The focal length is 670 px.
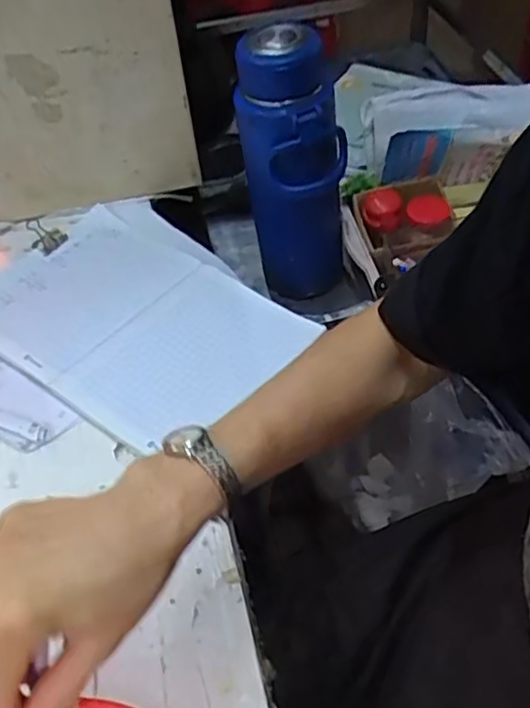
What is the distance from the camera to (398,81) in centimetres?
110.2

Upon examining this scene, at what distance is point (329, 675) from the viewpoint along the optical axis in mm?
486

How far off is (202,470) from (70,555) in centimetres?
7.9

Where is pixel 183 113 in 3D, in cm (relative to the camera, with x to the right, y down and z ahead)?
(-8.5, -25.3, 71.9)

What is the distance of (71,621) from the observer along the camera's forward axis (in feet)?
1.004

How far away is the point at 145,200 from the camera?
77.9 cm

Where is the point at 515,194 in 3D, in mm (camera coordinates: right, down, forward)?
(115, -73, 306)

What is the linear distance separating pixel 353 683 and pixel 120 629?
0.749ft

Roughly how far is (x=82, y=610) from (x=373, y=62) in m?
1.074

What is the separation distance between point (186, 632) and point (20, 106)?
1.717 ft

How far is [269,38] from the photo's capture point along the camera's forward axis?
2.058 feet

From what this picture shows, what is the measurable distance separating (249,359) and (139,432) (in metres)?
0.124

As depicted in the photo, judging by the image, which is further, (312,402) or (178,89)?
(178,89)

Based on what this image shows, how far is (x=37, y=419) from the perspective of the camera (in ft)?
1.867

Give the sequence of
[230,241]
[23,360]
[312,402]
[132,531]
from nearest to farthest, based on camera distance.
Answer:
[132,531] < [312,402] < [23,360] < [230,241]

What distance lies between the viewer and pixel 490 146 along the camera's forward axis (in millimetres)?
747

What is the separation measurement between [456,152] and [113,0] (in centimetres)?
39.6

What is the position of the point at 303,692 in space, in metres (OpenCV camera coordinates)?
(0.029, 0.250, 0.483)

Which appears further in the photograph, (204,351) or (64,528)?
(204,351)

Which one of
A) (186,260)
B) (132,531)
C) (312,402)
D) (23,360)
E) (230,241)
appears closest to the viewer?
(132,531)

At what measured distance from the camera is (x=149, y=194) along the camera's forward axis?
2.567 ft

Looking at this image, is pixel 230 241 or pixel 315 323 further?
pixel 230 241

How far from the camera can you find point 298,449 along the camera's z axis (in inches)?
15.68
